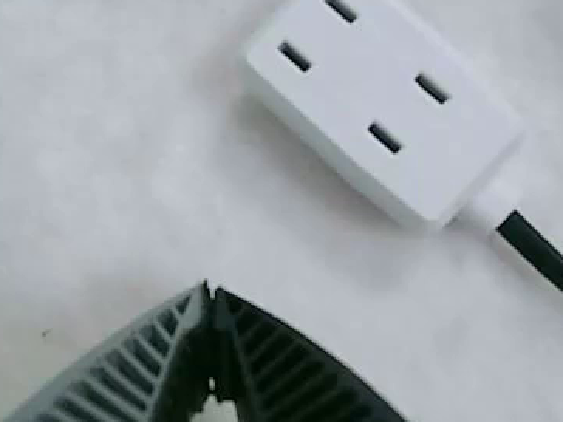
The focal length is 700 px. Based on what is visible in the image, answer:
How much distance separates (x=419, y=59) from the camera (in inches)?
5.85

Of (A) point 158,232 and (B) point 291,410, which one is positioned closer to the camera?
(B) point 291,410

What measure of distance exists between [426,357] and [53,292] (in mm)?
87

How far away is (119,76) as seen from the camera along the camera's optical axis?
0.556ft

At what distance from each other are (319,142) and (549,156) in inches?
1.91

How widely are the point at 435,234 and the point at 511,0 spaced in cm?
5.5

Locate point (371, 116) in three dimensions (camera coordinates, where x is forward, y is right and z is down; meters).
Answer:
(0.149, 0.019, -0.020)

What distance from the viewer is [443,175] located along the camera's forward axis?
14.4cm

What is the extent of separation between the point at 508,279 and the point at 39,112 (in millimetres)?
117

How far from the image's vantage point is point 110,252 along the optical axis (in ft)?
0.540

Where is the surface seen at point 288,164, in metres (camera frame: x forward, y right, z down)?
(0.161, 0.002, -0.011)

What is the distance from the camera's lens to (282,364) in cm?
11.1

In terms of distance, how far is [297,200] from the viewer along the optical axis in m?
0.159

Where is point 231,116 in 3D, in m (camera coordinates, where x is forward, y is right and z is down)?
(0.165, -0.012, -0.022)

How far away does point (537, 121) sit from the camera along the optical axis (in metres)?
0.151

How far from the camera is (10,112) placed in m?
0.173

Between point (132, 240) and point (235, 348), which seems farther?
point (132, 240)

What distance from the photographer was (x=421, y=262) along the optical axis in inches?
6.03

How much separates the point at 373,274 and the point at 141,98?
0.070 meters

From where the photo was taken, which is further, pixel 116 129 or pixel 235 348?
pixel 116 129

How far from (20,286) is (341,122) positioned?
0.282ft
